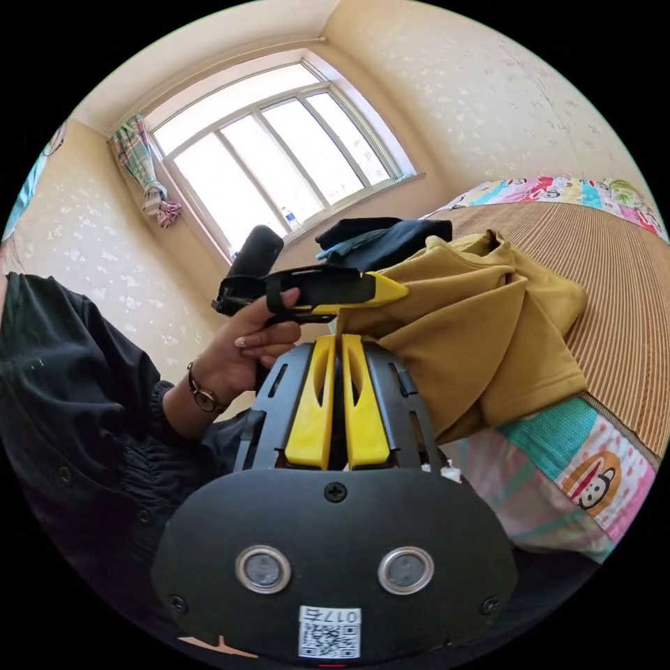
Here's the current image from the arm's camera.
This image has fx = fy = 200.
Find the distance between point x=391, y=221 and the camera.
About 28.7 in.
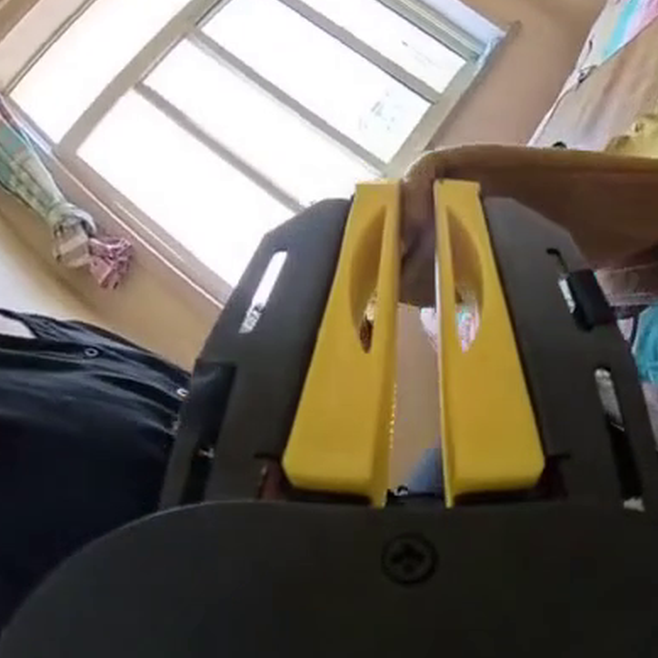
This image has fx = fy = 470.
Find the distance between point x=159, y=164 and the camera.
About 87.6 in.
